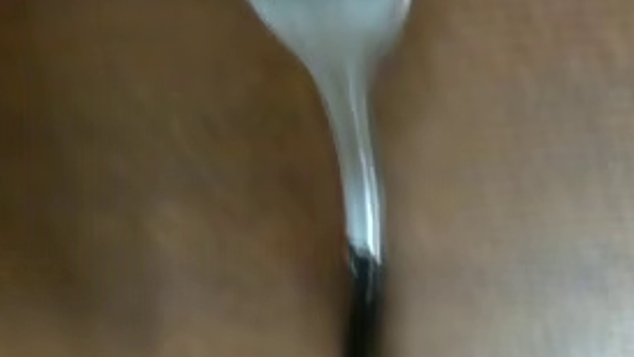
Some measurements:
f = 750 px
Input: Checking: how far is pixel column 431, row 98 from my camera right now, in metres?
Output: 0.10 m.
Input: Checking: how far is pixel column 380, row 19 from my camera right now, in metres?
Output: 0.09 m.
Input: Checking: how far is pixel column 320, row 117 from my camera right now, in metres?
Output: 0.10 m.
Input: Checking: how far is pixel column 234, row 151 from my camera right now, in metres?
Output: 0.10 m.
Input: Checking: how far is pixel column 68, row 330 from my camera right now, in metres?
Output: 0.11 m.
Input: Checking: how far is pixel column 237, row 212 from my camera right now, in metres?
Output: 0.10 m.
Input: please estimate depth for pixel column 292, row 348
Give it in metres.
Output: 0.11 m.
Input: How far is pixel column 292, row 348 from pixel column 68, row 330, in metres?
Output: 0.03 m.
